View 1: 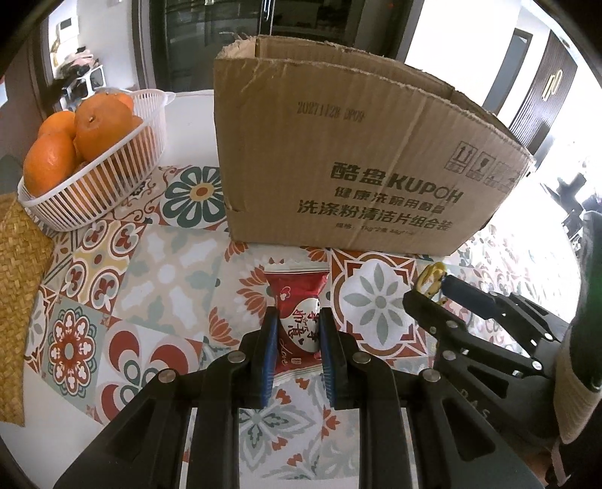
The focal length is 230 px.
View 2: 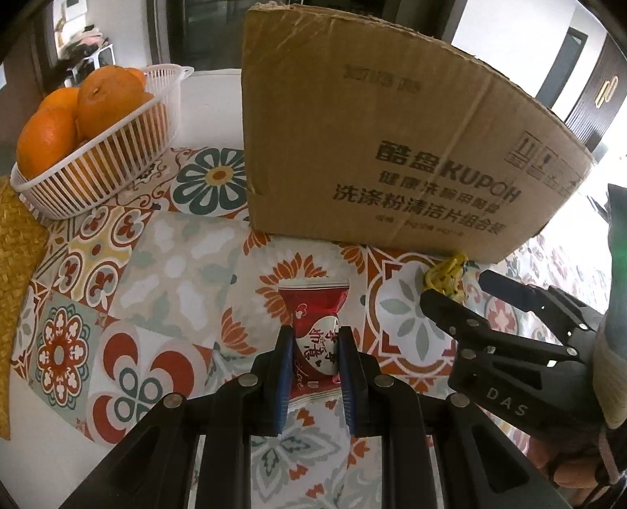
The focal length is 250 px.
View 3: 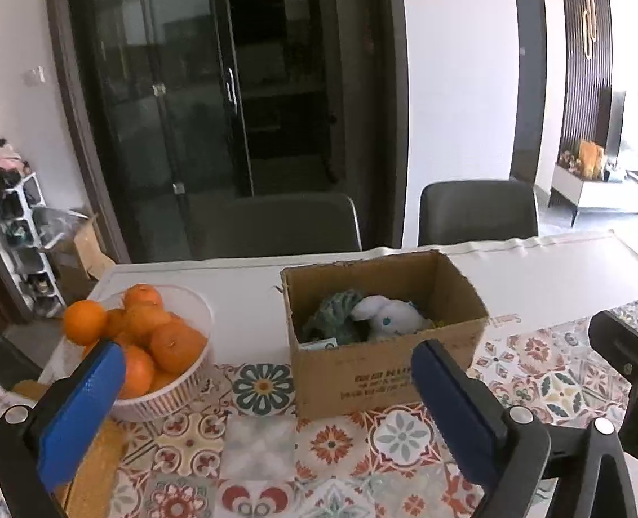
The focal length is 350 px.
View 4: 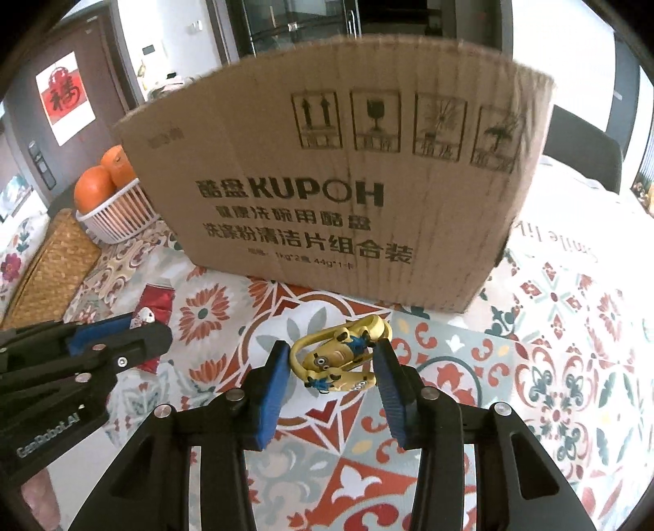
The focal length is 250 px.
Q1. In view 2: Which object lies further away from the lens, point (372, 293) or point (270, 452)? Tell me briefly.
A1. The farther one is point (372, 293).

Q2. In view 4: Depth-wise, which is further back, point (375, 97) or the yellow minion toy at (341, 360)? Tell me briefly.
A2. The yellow minion toy at (341, 360) is more distant.

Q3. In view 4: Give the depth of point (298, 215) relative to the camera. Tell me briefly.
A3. I'd say 121 millimetres.

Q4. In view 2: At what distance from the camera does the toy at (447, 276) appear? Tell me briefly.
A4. That's 164 millimetres.

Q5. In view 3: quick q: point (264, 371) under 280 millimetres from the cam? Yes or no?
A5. no

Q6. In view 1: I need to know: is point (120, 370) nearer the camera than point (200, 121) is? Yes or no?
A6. yes

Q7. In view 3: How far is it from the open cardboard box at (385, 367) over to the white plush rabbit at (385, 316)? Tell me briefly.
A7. Estimated: 106 millimetres.

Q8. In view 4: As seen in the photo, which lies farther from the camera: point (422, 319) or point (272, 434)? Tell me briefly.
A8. Point (422, 319) is the farther one.

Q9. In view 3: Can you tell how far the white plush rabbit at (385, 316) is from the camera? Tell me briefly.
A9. It's roughly 473 millimetres from the lens.

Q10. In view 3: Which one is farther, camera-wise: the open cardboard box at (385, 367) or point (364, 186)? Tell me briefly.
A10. Point (364, 186) is further.

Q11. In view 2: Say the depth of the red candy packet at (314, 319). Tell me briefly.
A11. Maybe 111 millimetres.

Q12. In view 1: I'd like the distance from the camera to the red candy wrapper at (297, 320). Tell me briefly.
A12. Roughly 109 millimetres from the viewpoint.

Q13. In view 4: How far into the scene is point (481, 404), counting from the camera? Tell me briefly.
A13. Close to 119 millimetres.

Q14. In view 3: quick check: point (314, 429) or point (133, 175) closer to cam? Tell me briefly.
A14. Point (314, 429), by the look of it.

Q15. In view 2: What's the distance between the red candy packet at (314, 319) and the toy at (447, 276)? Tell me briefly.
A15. Somewhere around 111 millimetres.

